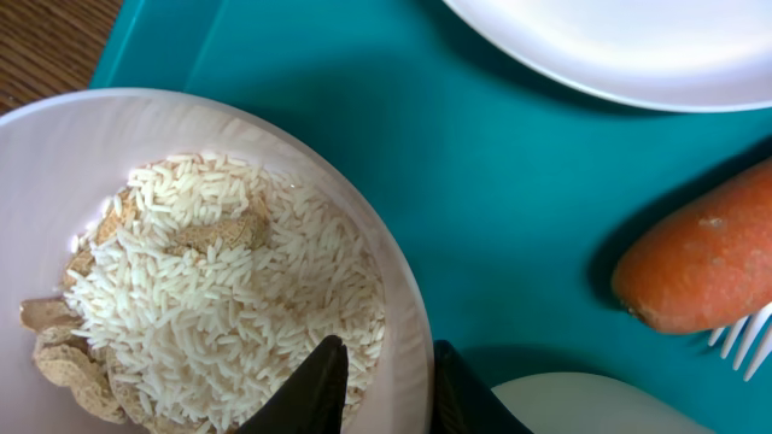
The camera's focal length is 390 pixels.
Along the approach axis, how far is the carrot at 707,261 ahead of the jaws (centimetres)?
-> 1.3 cm.
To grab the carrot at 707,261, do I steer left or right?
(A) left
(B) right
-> (B)
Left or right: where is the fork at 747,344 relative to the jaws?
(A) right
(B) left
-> (A)
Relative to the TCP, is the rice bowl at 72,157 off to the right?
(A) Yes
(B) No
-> (B)
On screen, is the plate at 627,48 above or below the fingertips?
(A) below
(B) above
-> (B)
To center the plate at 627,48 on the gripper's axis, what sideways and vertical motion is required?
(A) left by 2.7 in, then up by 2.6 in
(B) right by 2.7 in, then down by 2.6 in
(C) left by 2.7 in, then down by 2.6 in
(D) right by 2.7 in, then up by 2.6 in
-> (D)
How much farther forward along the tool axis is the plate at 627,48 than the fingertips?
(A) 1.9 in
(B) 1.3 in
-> (A)
